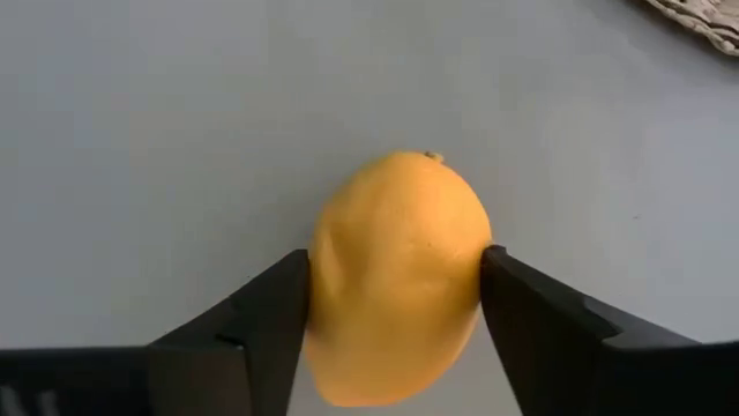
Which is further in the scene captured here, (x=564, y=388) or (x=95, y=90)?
(x=95, y=90)

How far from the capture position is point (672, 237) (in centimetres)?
15.1

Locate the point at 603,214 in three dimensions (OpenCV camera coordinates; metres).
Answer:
(0.096, 0.004, 0.150)

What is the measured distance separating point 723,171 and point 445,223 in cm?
14.5

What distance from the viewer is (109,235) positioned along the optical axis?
138mm

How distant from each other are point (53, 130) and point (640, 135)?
235mm

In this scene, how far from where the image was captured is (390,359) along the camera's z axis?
95 millimetres

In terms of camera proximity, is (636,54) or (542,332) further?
(636,54)

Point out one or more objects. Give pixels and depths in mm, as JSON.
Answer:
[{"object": "mango", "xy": [397, 277], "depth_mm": 92}]

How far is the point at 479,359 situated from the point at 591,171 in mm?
88

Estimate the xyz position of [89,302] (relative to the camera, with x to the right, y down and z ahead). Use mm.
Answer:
(-101, 35, 135)

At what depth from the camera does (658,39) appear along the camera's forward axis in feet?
0.531

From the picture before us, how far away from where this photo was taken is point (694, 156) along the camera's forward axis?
15.6 centimetres

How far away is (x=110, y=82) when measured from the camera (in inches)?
5.72

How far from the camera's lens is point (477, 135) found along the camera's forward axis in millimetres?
152

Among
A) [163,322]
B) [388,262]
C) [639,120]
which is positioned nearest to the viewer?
[388,262]

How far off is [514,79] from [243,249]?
129mm

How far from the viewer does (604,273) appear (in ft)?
0.483
